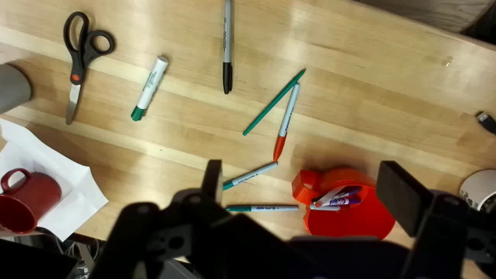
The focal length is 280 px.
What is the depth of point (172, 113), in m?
0.482
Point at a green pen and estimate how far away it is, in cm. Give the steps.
Pixel: (295, 80)
Endpoints: (243, 134), (306, 68)
Size in pixels = √((306 − 243)² + (134 − 68)²) = 91 px
Real size ≈ 14.8 cm
Distance = focal length × real size / size in pixels = 280 × 14.8 / 91 = 45.5 cm
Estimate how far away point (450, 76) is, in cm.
41.9
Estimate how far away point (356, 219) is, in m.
0.519
